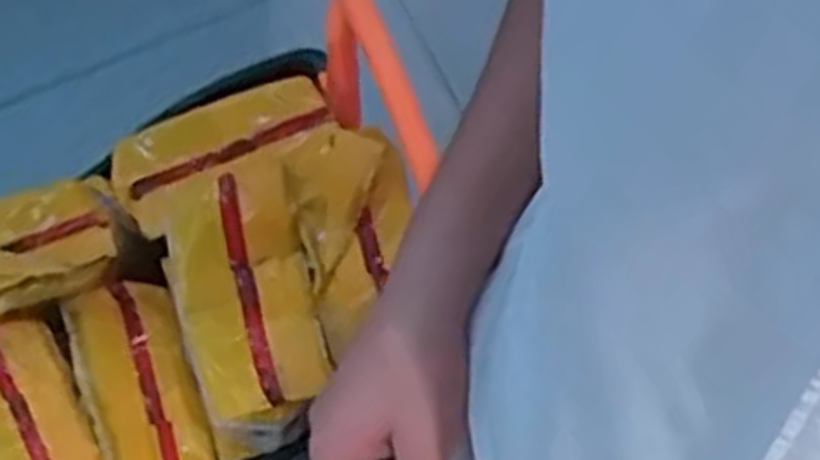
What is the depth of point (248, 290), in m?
0.816
